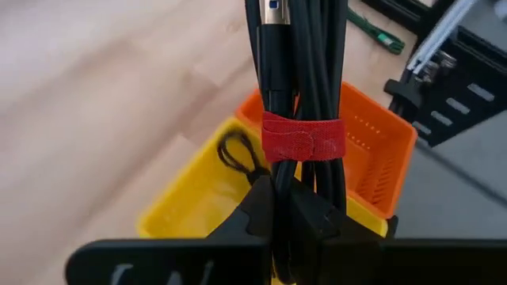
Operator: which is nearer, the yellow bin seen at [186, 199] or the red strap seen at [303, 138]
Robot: the red strap
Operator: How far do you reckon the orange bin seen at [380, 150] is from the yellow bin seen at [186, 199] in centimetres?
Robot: about 21.4 cm
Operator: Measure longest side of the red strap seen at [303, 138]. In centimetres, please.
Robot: about 3.0 cm
